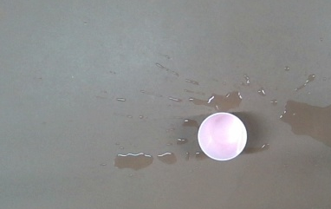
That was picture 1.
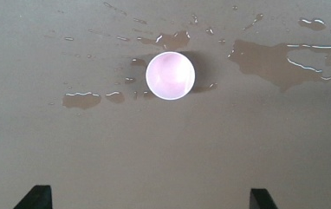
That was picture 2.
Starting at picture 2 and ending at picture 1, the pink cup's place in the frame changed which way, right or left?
right
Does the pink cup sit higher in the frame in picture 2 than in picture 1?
yes
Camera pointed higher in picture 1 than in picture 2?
yes
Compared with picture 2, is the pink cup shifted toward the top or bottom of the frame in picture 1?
bottom
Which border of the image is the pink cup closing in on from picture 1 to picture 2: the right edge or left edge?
left edge
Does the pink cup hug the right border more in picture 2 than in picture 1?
no
